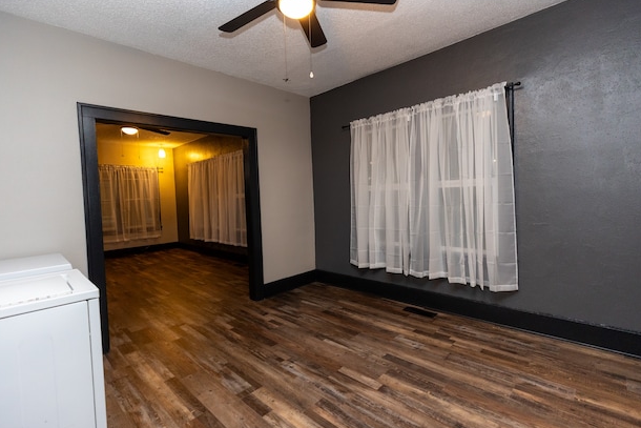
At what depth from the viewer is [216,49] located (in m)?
2.72

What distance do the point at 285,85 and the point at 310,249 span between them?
2236 mm

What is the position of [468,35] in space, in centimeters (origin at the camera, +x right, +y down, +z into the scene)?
(136, -165, 269)

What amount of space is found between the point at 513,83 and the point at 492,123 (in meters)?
0.37

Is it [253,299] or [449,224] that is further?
[253,299]

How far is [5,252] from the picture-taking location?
2.02m

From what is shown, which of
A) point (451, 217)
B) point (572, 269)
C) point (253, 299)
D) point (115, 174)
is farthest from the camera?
point (115, 174)

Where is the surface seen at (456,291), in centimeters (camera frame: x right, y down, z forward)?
(136, 78, 296)

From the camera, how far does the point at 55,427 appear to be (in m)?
1.19

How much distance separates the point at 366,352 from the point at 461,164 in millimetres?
1886

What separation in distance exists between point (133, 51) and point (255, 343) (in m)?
2.83

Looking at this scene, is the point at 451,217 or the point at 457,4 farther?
the point at 451,217

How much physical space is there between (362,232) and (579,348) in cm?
213

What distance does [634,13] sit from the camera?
2035 millimetres

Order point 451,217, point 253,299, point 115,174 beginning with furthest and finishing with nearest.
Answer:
point 115,174, point 253,299, point 451,217

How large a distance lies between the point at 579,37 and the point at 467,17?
0.83m

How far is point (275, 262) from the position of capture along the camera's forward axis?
3.79m

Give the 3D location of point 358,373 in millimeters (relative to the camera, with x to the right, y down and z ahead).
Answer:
(268, 1118, 2059)

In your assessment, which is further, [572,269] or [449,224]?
[449,224]

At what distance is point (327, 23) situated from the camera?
236cm

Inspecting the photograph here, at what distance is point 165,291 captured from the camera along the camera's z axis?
3.98 metres

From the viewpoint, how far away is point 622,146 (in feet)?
6.98

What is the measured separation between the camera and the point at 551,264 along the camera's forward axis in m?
2.44
